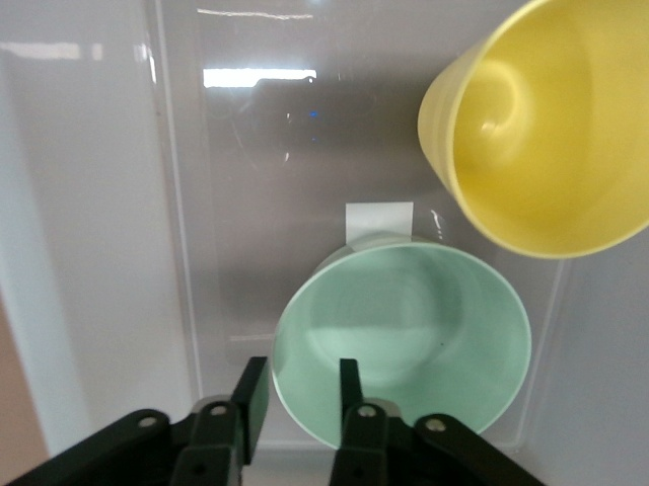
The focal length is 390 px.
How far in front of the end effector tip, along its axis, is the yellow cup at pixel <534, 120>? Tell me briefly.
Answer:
Looks like 0.031 m.
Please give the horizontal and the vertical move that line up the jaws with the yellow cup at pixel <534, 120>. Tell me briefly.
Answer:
Translate 0.108 m to the right and 0.120 m up.
